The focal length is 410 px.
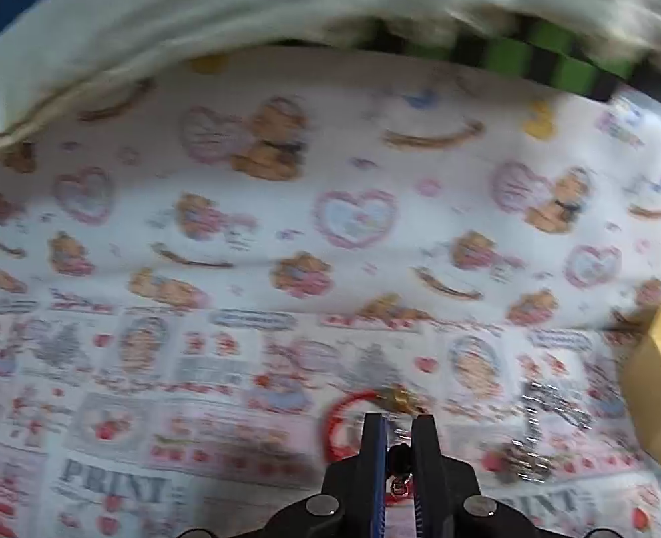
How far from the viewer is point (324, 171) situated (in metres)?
0.16

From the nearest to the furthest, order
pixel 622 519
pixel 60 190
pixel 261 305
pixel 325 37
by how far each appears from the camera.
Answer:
pixel 325 37 < pixel 622 519 < pixel 60 190 < pixel 261 305

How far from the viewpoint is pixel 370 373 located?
188 millimetres

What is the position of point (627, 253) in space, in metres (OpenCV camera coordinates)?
(0.161, -0.014, 0.182)

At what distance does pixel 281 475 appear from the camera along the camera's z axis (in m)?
0.15

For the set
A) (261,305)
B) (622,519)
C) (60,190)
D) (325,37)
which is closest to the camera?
(325,37)

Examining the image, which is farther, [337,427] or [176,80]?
[337,427]

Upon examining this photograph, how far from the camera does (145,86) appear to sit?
138 millimetres

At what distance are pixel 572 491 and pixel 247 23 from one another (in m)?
0.20

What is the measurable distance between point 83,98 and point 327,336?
155 millimetres

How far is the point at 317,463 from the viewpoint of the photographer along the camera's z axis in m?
0.15

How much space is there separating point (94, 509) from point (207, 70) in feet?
0.57

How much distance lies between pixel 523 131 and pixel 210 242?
0.478ft

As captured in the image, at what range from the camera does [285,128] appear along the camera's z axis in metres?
0.15

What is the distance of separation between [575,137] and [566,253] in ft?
0.21

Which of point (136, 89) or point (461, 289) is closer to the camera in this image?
point (136, 89)

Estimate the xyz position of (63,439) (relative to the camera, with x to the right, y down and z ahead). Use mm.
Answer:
(-126, 70, 146)

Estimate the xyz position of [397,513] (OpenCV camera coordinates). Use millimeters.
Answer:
(23, 94, 136)

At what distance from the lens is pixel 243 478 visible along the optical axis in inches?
5.62

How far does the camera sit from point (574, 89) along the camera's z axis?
0.374 feet

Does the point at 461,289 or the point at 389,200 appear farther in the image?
the point at 461,289

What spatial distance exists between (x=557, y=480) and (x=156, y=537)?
0.17 metres

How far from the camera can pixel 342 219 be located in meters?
0.18
